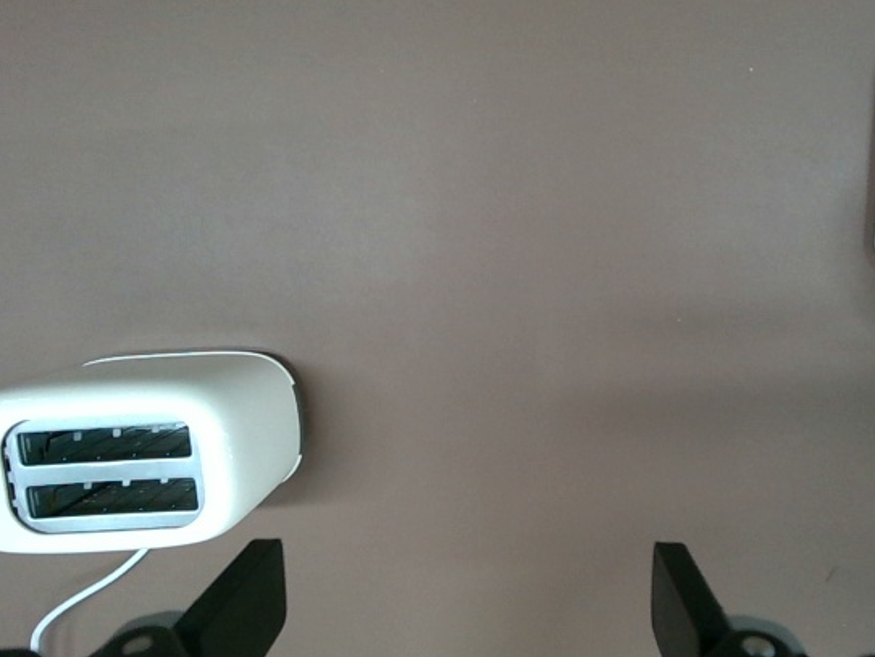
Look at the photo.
Where in the image do you see a toaster, and how far from the camera (in millimeters)?
(139, 447), 507mm

